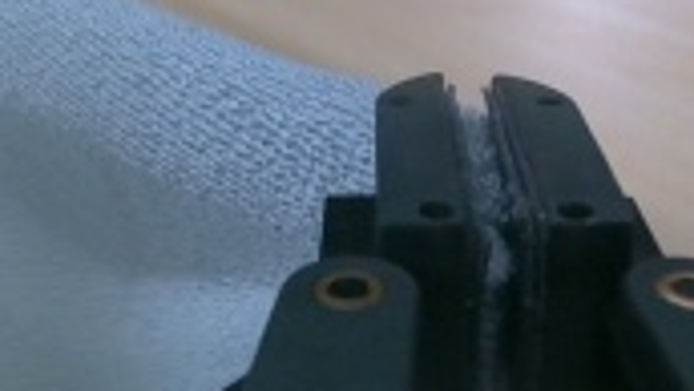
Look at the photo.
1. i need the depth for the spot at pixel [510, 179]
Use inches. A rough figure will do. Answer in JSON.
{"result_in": 4}
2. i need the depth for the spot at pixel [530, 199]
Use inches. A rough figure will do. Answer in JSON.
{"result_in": 3}
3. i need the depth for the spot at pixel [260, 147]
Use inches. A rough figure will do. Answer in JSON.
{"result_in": 6}
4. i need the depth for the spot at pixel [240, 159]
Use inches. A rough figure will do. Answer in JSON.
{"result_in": 6}
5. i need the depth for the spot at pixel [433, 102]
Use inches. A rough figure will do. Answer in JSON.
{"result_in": 4}
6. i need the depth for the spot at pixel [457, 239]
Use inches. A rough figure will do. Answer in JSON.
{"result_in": 3}
